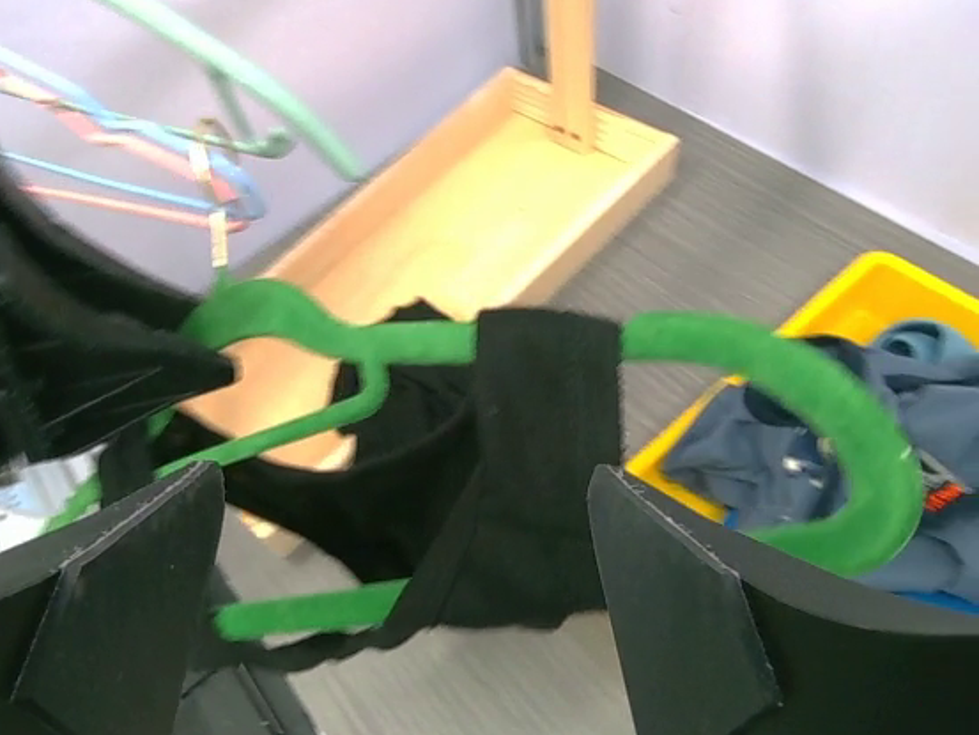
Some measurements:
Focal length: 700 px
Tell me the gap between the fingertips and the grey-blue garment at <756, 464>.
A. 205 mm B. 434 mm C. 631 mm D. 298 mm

B. 434 mm

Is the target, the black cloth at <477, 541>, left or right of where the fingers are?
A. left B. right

B. right

